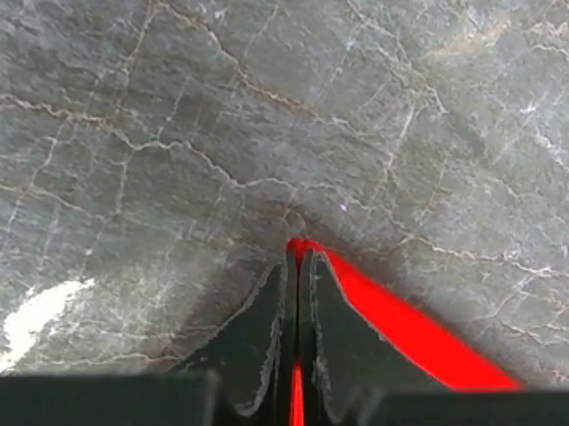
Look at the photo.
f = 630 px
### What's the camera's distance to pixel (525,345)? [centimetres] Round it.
That's 23 centimetres.

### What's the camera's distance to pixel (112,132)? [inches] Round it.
Roughly 5 inches.

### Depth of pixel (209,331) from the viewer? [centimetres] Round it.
17 centimetres.

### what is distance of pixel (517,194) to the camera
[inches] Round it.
8 inches.

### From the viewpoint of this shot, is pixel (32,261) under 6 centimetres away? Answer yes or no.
No

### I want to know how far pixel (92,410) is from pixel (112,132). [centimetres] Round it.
Straight line: 11 centimetres.

